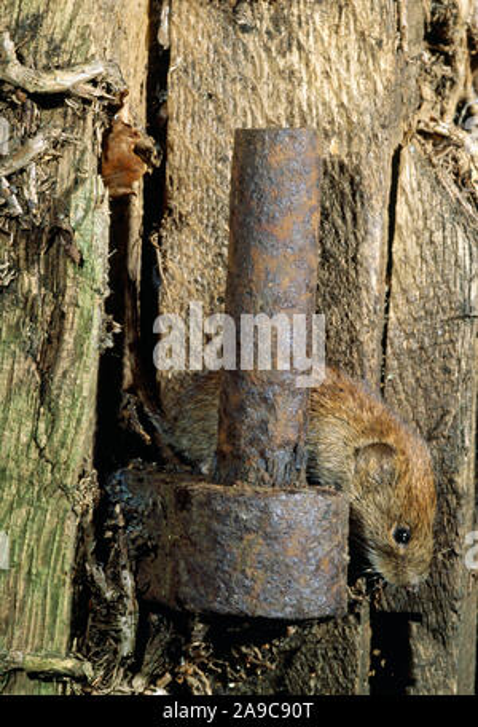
The estimate for the length of the rusty metal bolt located at (255, 431) is 0.093 m.
A gripper closing on the rusty metal bolt located at (255, 431) needs an opening of about 0.036 m.
Physically, the corroded metal washer located at (239, 547) is about 0.043 m in length.
The depth at the rusty metal bolt located at (255, 431) is 0.286 m.
